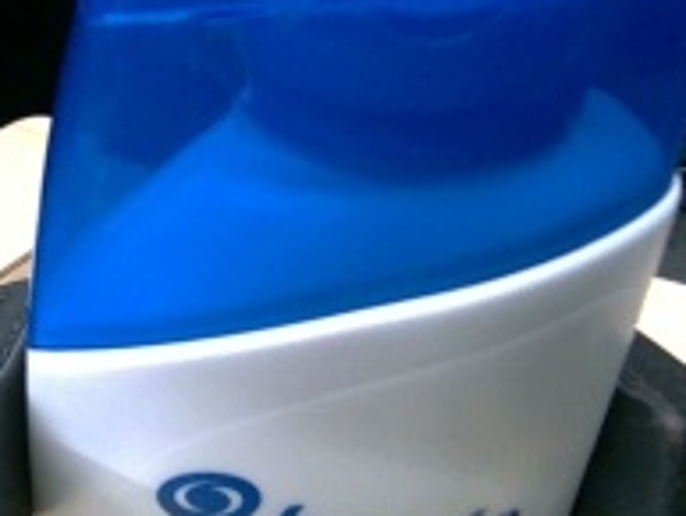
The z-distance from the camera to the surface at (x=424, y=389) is 6.4 centimeters.
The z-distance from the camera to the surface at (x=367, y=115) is 5.5 centimeters.
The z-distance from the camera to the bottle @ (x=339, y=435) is 6.5 centimeters.
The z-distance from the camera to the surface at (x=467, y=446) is 6.8 centimeters.
